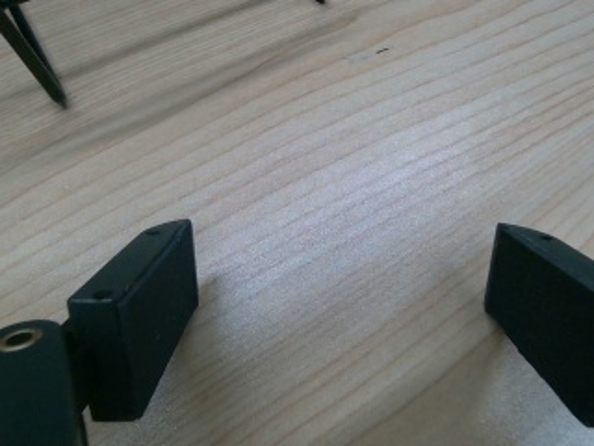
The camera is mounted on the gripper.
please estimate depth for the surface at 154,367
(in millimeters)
72mm

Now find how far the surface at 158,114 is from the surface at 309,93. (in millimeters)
51mm

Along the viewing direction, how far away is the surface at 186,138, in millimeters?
130mm

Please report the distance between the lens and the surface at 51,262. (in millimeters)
109mm

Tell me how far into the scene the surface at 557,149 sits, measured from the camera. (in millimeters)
127mm

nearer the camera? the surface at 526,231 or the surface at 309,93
the surface at 526,231

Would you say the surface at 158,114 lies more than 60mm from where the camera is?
yes

